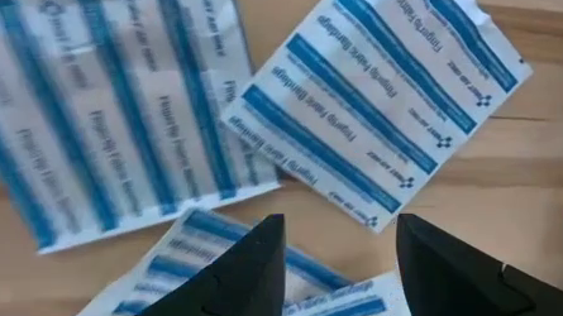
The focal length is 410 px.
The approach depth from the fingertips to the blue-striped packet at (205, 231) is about 0.6 cm.
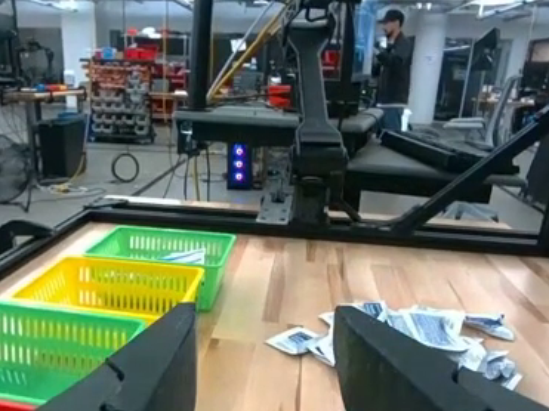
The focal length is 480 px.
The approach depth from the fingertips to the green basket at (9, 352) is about 25.0 cm.
